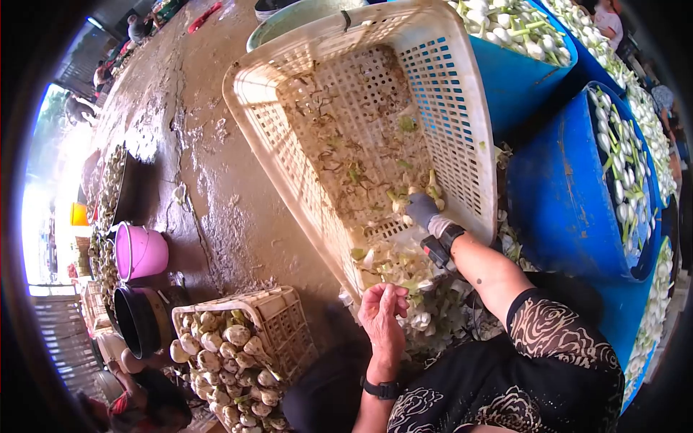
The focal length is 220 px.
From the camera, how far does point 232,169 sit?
73.7 cm

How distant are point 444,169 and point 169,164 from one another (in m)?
1.171

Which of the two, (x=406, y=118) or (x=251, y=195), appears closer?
(x=406, y=118)

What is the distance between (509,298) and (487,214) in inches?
8.49

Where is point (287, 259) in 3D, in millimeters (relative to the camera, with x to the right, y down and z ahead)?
(-243, 130, 691)

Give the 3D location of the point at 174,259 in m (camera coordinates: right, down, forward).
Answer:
(-0.814, 0.172, 0.695)

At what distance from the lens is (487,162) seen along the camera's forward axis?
33.8 cm

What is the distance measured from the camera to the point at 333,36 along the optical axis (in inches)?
9.56

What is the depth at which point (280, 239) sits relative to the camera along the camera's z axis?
2.285 ft

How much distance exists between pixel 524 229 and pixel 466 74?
0.520 m

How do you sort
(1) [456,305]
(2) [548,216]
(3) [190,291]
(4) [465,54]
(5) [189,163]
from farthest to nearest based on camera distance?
(5) [189,163], (3) [190,291], (1) [456,305], (2) [548,216], (4) [465,54]

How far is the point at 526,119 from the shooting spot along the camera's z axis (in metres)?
0.479

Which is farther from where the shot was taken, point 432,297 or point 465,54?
point 432,297

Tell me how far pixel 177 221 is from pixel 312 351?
770 millimetres

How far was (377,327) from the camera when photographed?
28.3cm

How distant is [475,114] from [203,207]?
36.51 inches

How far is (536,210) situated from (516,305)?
0.389 meters

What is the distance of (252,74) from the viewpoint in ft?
0.797

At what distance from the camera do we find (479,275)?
0.343 metres

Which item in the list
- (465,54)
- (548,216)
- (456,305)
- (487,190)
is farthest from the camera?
(456,305)

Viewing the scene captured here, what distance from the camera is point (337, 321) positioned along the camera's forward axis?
616 mm

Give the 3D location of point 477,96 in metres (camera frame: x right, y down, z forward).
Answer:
(0.182, -0.194, 0.273)

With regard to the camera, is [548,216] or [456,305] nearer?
[548,216]
